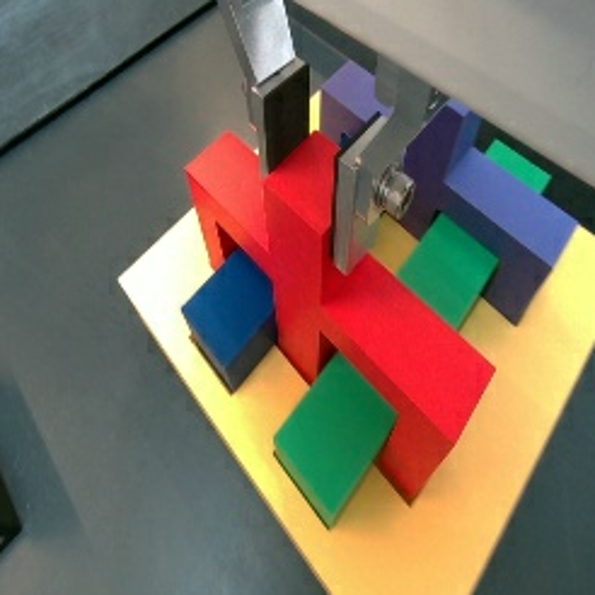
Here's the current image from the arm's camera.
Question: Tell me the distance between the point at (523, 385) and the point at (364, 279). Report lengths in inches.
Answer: 4.4 inches

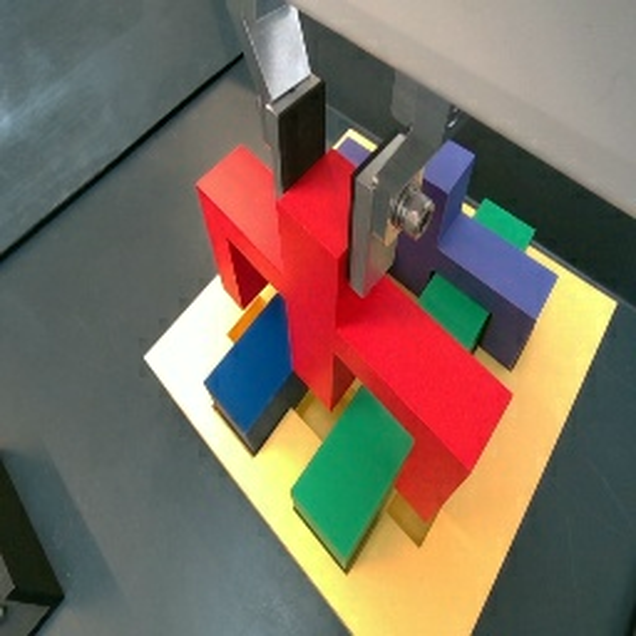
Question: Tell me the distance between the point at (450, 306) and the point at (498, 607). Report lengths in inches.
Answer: 5.7 inches

